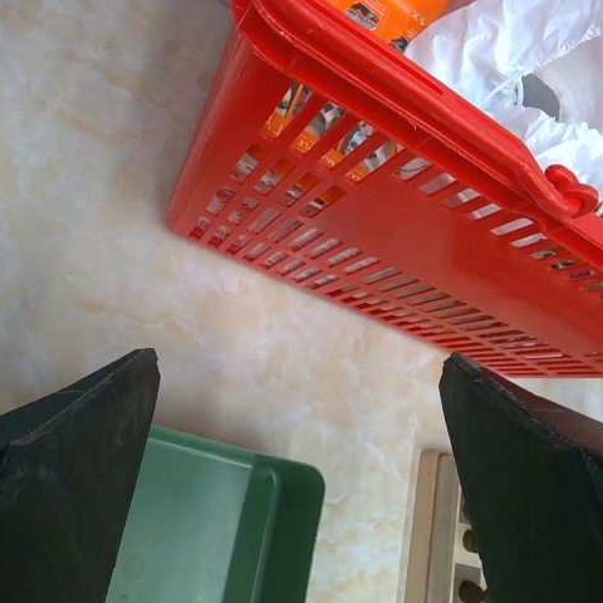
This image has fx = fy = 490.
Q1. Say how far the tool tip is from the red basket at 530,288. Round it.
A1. About 21 cm.

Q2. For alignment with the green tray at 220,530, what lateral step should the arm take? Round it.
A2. 5 cm left to line up with the green tray at 220,530.

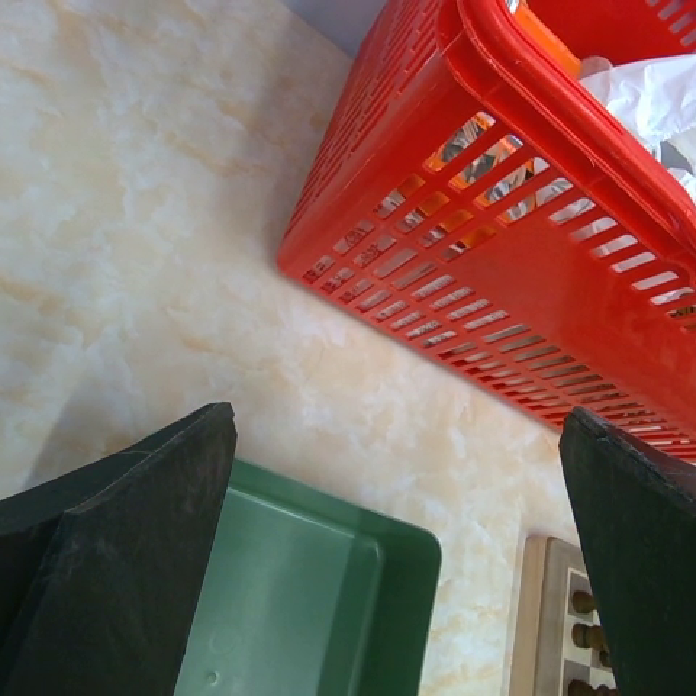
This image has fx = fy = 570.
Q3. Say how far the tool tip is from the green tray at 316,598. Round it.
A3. About 23 cm.

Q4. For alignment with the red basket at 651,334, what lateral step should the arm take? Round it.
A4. 15 cm right to line up with the red basket at 651,334.

